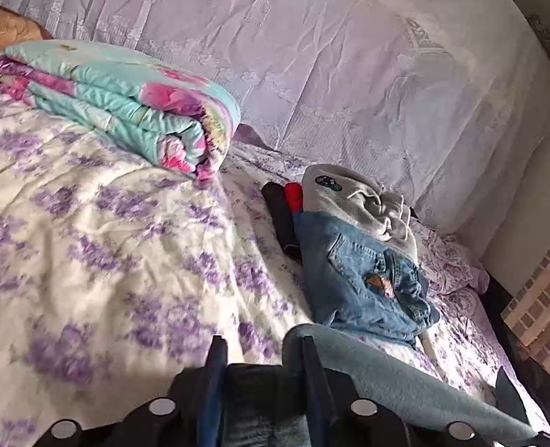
Operator: Estimate how far from the lens pixel (97, 133) is. Answer in cm. Return JSON.
Robot: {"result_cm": 40.7}
Operator: Guess how far pixel (218, 2) is from the lens. Answer in cm. Return JSON.
Robot: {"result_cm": 69.0}
Operator: Give the depth of pixel (450, 352) relative to the camera. Answer in cm. Return JSON.
Robot: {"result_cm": 53.1}
Operator: Check whether pixel (164, 412) lies at a greater depth than pixel (97, 361). Return JSON.
Robot: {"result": false}
